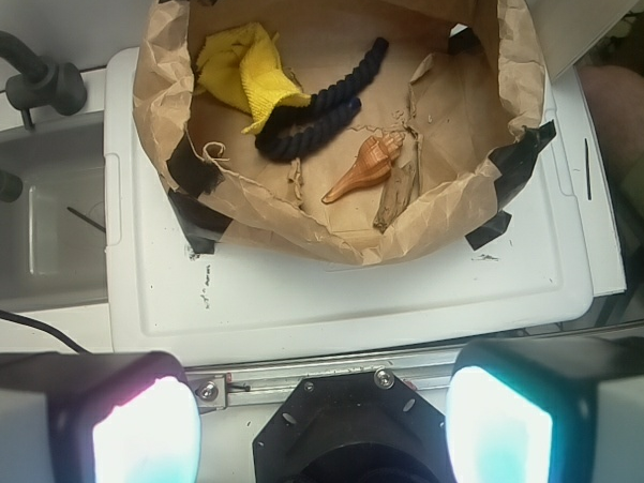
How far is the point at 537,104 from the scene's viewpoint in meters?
0.20

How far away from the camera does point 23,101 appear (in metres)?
0.30

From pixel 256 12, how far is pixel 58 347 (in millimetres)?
336

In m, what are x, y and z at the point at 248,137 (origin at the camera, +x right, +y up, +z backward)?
(-0.064, 0.090, -0.303)

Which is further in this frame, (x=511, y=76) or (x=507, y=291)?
(x=507, y=291)

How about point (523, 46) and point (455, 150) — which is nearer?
point (523, 46)

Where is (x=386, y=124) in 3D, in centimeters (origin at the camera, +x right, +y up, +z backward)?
(5.6, 10.2, -31.1)

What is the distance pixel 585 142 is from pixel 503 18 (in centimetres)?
18.3

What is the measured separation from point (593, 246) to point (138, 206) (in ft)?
1.31

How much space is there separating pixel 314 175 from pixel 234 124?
0.08 m

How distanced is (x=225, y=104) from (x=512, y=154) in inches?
9.12

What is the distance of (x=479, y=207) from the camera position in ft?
0.67

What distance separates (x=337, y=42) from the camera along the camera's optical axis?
0.31 m

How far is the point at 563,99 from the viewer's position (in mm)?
320

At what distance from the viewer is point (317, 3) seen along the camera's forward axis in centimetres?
28.8

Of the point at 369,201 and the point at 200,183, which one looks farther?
the point at 369,201

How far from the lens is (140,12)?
0.29 m

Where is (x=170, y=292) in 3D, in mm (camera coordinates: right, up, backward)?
(-126, -43, -287)

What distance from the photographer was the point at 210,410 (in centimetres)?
27.6

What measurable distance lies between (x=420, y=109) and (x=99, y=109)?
0.30 m

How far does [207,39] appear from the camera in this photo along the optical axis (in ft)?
0.93
